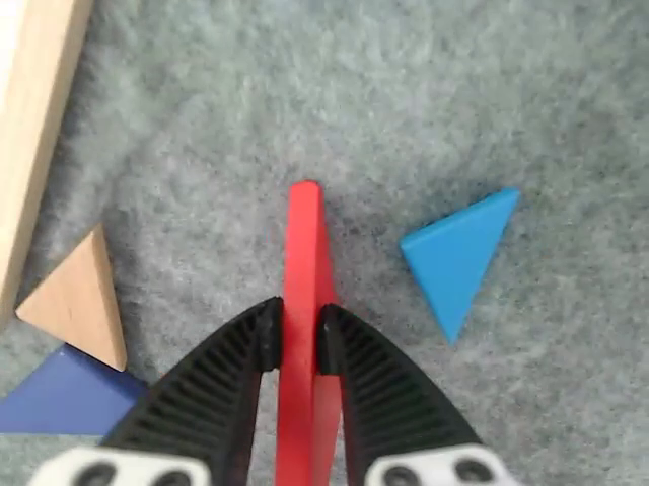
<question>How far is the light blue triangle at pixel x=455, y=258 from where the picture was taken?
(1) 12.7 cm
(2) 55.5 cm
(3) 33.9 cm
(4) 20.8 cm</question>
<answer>(1)</answer>
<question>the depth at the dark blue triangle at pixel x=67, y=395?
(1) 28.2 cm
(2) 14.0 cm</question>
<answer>(2)</answer>
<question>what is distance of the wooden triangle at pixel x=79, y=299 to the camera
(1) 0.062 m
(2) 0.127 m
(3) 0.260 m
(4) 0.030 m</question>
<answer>(2)</answer>
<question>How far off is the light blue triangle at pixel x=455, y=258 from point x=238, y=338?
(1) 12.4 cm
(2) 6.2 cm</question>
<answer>(2)</answer>
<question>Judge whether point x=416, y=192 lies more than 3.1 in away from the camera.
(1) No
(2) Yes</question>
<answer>(2)</answer>
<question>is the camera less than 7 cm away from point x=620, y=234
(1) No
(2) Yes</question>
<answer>(1)</answer>
